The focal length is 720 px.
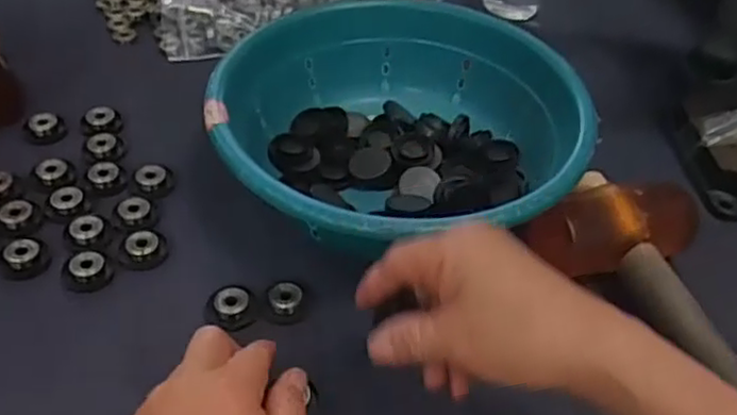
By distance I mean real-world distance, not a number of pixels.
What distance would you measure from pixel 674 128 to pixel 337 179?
298 mm

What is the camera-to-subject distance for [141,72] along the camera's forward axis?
0.656 metres

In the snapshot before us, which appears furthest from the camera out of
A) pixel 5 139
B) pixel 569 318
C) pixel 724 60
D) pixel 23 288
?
pixel 724 60

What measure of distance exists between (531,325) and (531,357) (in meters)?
0.013

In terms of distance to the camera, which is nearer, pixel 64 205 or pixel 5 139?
pixel 64 205

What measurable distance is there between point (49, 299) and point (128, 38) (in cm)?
31.3

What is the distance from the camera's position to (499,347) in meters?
0.306

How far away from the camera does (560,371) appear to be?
29.7 centimetres

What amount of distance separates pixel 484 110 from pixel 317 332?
0.832 ft

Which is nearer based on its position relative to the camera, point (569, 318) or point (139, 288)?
point (569, 318)

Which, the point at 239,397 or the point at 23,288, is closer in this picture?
the point at 239,397

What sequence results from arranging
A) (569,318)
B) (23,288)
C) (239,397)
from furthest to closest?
1. (23,288)
2. (239,397)
3. (569,318)

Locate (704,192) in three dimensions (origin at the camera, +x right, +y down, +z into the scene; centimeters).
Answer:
(26.6, -1.2, 56.9)

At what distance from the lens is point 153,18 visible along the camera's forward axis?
2.292 ft

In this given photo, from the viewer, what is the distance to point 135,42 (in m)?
0.688

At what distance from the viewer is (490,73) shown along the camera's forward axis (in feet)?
1.959

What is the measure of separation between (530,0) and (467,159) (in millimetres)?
288

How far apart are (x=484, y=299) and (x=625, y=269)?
19.6cm

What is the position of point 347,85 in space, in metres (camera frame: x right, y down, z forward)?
(-0.018, -0.104, 0.620)

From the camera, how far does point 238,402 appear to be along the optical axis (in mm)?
355

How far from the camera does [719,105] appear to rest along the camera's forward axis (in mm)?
598

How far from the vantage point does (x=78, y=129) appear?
0.598 meters

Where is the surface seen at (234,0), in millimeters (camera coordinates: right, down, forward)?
(-130, -200, 702)
